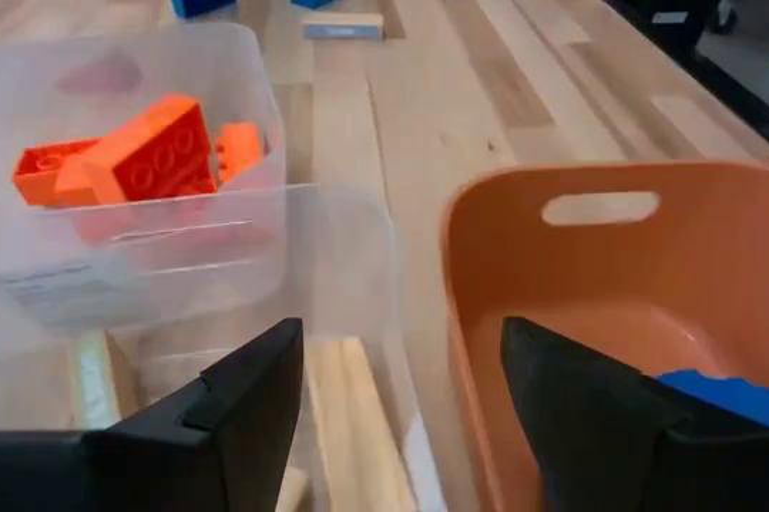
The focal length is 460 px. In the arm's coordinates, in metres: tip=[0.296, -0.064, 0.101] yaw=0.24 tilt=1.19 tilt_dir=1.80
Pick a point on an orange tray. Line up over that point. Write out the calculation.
Orange tray: pixel (611, 285)
Spot straight below the gripper: (388, 461)
Gap right in the image ~ 0.105 m
Gap up in the image ~ 0.078 m
Image right, in the arm's axes = (cos(yaw), sin(yaw)) = (cos(0.24), sin(0.24)) = (0.971, 0.238)
Image up, in the arm's axes = (-sin(yaw), cos(yaw)) = (-0.238, 0.971)
Move = gap right * image right + gap up * image up = 0.105 * (0.971, 0.238) + 0.078 * (-0.238, 0.971) = (0.083, 0.101) m
Goal = tip + move = (0.296, -0.064) + (0.083, 0.101) = (0.379, 0.037) m
Distance to move = sqrt(0.083**2 + 0.101**2) = 0.131 m
Already lined up (within 0.02 m)? 0.131 >= 0.02, so no
